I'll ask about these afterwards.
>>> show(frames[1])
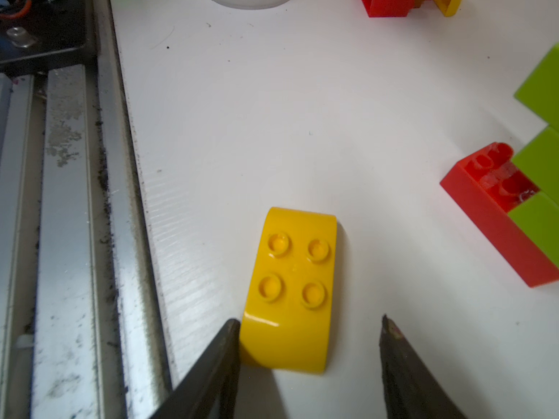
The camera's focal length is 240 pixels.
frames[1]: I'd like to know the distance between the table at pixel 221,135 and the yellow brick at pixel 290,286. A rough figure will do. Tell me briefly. Approximately 0.10 m.
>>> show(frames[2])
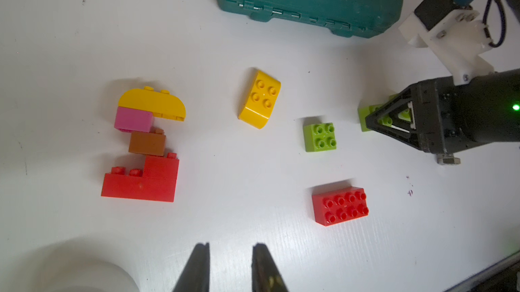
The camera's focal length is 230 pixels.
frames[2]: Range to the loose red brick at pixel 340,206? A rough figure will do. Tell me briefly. Estimated at 0.27 m.
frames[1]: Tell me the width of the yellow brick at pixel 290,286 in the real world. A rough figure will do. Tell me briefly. Around 0.03 m across.
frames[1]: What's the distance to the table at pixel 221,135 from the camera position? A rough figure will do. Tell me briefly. Roughly 0.15 m from the viewpoint.
